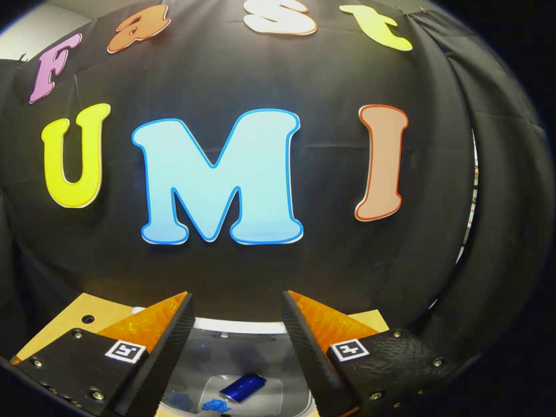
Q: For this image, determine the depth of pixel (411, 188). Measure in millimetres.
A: 462 mm
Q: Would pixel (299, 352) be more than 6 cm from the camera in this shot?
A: yes
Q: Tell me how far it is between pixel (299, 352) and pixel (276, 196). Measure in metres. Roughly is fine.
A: 0.33 m
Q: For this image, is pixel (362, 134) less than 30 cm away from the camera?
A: no
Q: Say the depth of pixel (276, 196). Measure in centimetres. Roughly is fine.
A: 40 cm
